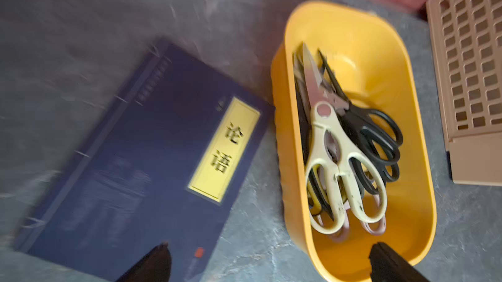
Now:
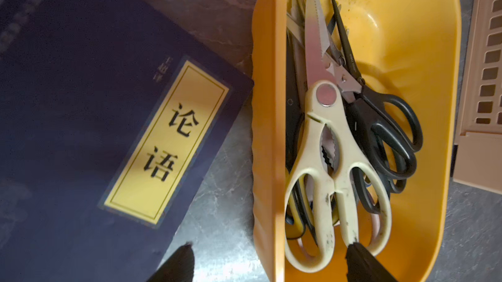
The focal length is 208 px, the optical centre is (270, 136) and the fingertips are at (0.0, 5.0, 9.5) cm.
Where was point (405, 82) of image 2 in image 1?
[382, 101]
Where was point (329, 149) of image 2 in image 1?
[333, 150]
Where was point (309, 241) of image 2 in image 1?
[325, 216]
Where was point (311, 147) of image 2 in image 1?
[318, 144]
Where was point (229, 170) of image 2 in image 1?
[263, 171]
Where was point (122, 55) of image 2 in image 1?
[199, 97]
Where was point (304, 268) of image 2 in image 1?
[324, 231]
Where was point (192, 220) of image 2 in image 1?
[239, 207]
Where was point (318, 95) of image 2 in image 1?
[318, 110]
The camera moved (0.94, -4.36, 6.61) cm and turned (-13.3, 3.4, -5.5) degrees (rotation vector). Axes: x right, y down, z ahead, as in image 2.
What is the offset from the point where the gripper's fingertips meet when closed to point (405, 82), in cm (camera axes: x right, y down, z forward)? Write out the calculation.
In image 1: (382, 101)
Lens distortion: small
Without the rotation = (382, 101) rotated by (13.3, -3.4, 5.5) degrees = (378, 61)
Parallax in x = 378 - 405 = -27 px
Pixels from centre = 378 - 270 = 108 px
Depth = (focal length · move right - pixels from centre · move ahead) / parallax = (208 · 0.94 - 108 · 6.61) / (-27) = (195.52 - 713.88) / (-27) = -518.36 / (-27) = 19.2 cm
Right of the camera ≈ 12.5 cm
Down from the camera ≈ -4.6 cm
From the fingertips = (right, down, depth) - fingertips = (12.5, -4.6, 19.2) - (0.0, 5.0, 9.5) = (12.5, -9.6, 9.7) cm
Between the fingers? no
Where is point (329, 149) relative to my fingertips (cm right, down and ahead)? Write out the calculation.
In image 1: (333, 150)
Lens distortion: small
Without the rotation = (333, 150) rotated by (13.3, -3.4, 5.5) degrees = (321, 107)
Parallax in y = 107 - 149 = -42 px
Pixels from centre = 107 - 136 = -29 px
Depth = (focal length · move down - pixels from centre · move ahead) / parallax = (208 · (-4.36) - (-29) · 6.61) / (-42) = (-906.88 - (-191.69)) / (-42) = -715.19 / (-42) = 17.0 cm
Right of the camera = (x - centre x) · depth / focal length = (329 - 270) · 17.0 / 208 = 4.8 cm
Down from the camera = (y - centre y) · depth / focal length = (149 - 136) · 17.0 / 208 = 1.1 cm
From the fingertips = (right, down, depth) - fingertips = (4.8, 1.1, 17.0) - (0.0, 5.0, 9.5) = (4.8, -3.9, 7.5) cm
Between the fingers? no
